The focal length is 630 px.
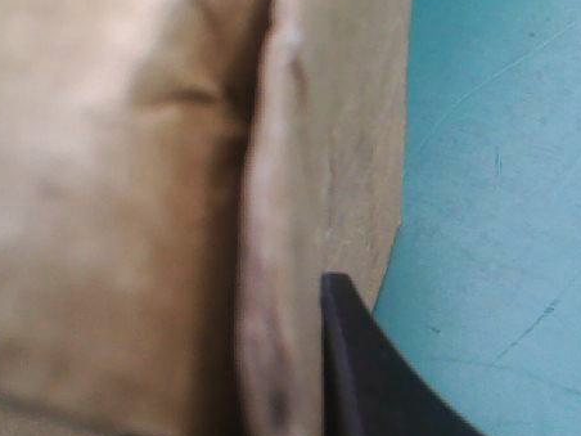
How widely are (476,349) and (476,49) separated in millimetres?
111

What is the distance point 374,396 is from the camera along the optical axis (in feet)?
0.268

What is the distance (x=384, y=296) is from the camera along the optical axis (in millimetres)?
220

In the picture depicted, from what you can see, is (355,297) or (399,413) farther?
(355,297)

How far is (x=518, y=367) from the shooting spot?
0.673ft

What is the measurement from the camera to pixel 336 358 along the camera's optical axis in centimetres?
9.1

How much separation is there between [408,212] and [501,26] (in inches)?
3.29

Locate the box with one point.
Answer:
(79, 134)

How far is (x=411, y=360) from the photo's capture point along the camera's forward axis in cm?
21.2

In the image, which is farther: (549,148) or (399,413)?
(549,148)

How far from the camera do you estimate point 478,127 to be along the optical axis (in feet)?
0.755

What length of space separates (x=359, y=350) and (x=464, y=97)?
0.165 m

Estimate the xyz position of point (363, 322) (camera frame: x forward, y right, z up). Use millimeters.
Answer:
(101, 11, -16)

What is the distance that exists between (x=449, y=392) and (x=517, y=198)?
2.71 inches

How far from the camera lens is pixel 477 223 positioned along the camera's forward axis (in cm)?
22.0

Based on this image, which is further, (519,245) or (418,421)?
(519,245)

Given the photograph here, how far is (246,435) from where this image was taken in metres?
0.073

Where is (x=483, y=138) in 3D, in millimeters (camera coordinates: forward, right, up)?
(229, 70, 29)
